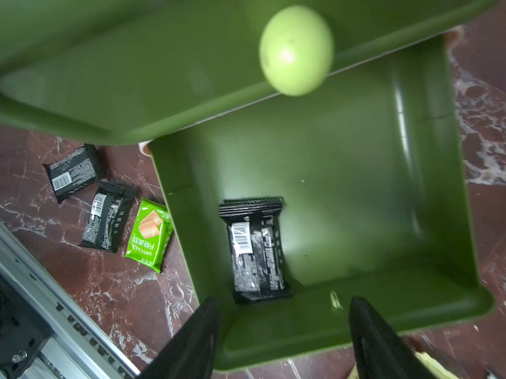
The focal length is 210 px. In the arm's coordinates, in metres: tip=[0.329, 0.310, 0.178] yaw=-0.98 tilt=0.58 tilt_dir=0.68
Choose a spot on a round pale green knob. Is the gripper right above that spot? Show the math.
Round pale green knob: pixel (296, 42)
Where the gripper would land: (291, 260)
Gap right in the image ≈ 0.005 m
Gap up in the image ≈ 0.085 m
Image right, in the arm's axes = (cos(yaw), sin(yaw)) = (cos(-0.98), sin(-0.98)) = (0.557, -0.830)
Image up, in the arm's axes = (-sin(yaw), cos(yaw)) = (0.830, 0.557)
Move = gap right * image right + gap up * image up = 0.005 * (0.557, -0.830) + 0.085 * (0.830, 0.557) = (0.073, 0.043) m
New position = tip + move = (0.329, 0.310) + (0.073, 0.043) = (0.402, 0.353) m
Distance to move = sqrt(0.073^2 + 0.043^2) = 0.085 m
Lined up (within 0.02 m)? 0.085 >= 0.02, so no
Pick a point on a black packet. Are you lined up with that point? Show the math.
Black packet: pixel (249, 216)
Where the gripper would land: (291, 260)
Gap right in the image ≈ -0.035 m
Gap up in the image ≈ 0.037 m
Image right, in the arm's axes = (cos(yaw), sin(yaw)) = (cos(-0.98), sin(-0.98)) = (0.557, -0.830)
Image up, in the arm's axes = (-sin(yaw), cos(yaw)) = (0.830, 0.557)
Move = gap right * image right + gap up * image up = -0.035 * (0.557, -0.830) + 0.037 * (0.830, 0.557) = (0.011, 0.050) m
New position = tip + move = (0.329, 0.310) + (0.011, 0.050) = (0.340, 0.360) m
Distance to move = sqrt(0.011^2 + 0.050^2) = 0.051 m
Lined up (within 0.02 m)? 0.051 >= 0.02, so no
